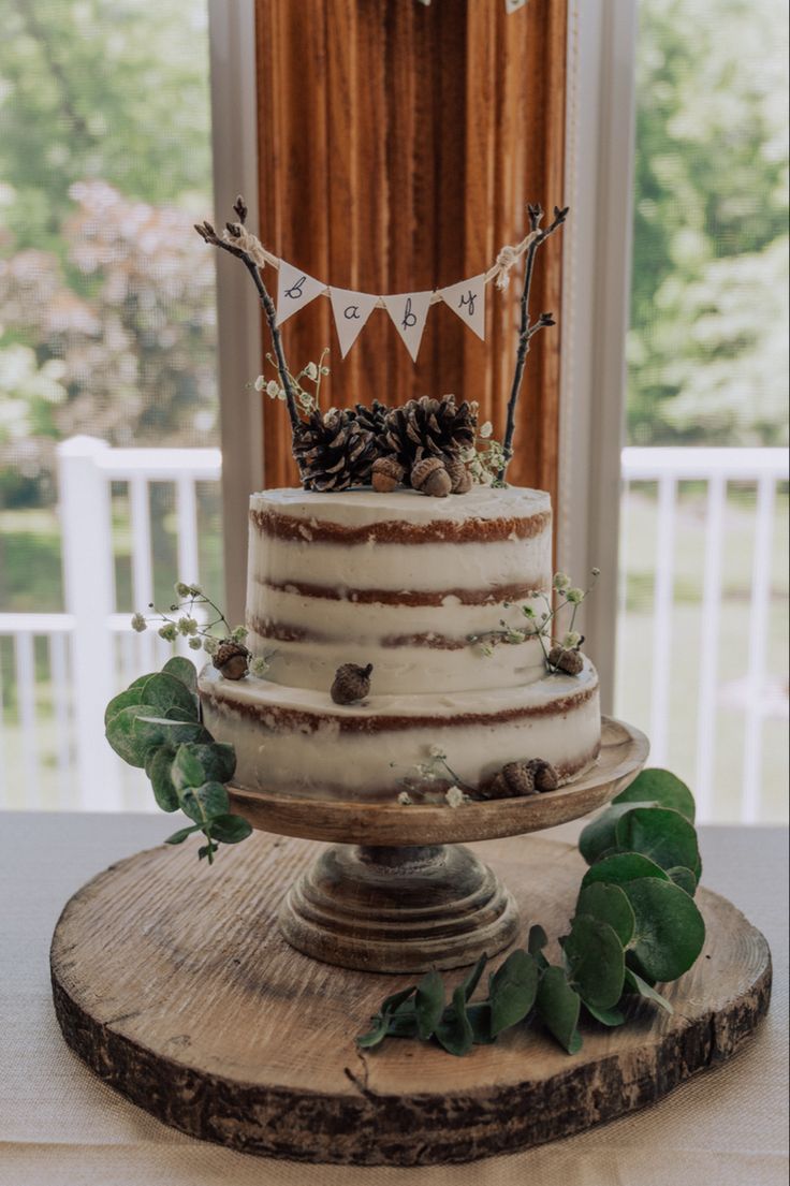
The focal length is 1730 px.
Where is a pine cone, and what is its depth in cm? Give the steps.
Pixel: (428, 429)
Opposite edges: (377, 442), (476, 418)
Span in the image = sqrt((476 - 377)^2 + (442 - 418)^2) = 102 px
Actual span: about 6.1 cm
Depth = focal length * actual span / span in the image = 1730 * 6.1 / 102 = 103.5 cm
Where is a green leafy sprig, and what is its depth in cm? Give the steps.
Pixel: (597, 946)
Opposite edges: (362, 1048), (697, 844)
Span in the image = sqrt((697 - 362)^2 + (1048 - 844)^2) = 392 px
Actual span: about 22.2 cm
Depth = focal length * actual span / span in the image = 1730 * 22.2 / 392 = 98.0 cm
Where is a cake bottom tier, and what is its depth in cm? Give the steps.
Pixel: (398, 735)
Opposite edges: (217, 738), (598, 729)
Span in the image = sqrt((598 - 217)^2 + (738 - 729)^2) = 381 px
Actual span: about 21.6 cm
Depth = focal length * actual span / span in the image = 1730 * 21.6 / 381 = 98.1 cm
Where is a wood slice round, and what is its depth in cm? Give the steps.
Pixel: (294, 1018)
Opposite edges: (57, 989), (733, 1048)
Span in the image = sqrt((733 - 57)^2 + (1048 - 989)^2) = 679 px
Actual span: about 38.1 cm
Depth = focal length * actual span / span in the image = 1730 * 38.1 / 679 = 97.1 cm
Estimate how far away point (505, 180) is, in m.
1.54
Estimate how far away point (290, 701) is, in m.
0.99
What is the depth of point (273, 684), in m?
1.02
